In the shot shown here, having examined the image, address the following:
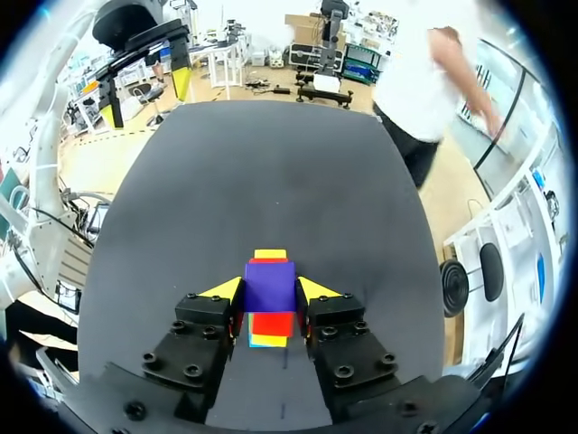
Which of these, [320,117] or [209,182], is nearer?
[209,182]

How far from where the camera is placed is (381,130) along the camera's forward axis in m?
0.468

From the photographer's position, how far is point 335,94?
1835mm

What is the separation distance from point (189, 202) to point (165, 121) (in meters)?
0.338

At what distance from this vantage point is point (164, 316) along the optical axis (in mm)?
207

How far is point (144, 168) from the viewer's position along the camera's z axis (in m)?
0.352

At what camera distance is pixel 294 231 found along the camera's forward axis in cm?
29.1

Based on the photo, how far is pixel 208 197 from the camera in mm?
317

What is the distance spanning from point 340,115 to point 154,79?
4368 millimetres

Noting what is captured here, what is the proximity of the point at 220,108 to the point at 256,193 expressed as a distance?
335mm

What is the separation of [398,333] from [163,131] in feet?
2.231

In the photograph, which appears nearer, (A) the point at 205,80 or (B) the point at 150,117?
(B) the point at 150,117

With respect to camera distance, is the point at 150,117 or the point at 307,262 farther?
the point at 150,117

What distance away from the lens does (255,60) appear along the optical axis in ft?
8.961

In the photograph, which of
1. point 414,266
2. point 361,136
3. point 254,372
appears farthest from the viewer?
point 361,136

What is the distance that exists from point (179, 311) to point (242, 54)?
10.946 feet

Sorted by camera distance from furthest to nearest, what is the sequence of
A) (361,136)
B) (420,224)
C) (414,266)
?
1. (361,136)
2. (420,224)
3. (414,266)

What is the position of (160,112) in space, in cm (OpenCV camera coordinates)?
(-148.4, -125.2, 186.9)

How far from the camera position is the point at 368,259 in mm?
268

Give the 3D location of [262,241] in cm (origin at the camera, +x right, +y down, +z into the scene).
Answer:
(-2.1, 4.6, 28.0)

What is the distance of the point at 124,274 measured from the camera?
0.229 metres

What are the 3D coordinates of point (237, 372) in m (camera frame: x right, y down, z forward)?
(-0.050, 0.208, 0.177)

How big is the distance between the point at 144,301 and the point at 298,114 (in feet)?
1.772
